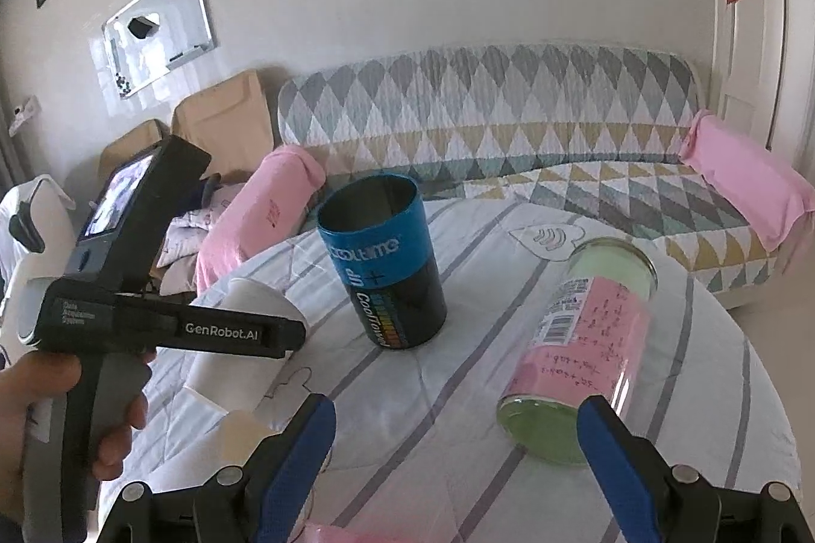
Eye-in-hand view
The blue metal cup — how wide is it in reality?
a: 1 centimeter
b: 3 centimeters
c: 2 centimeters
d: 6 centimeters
d: 6 centimeters
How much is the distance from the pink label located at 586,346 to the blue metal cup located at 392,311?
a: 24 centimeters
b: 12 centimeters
b: 12 centimeters
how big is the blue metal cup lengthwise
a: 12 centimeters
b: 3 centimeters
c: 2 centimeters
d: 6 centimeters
a: 12 centimeters
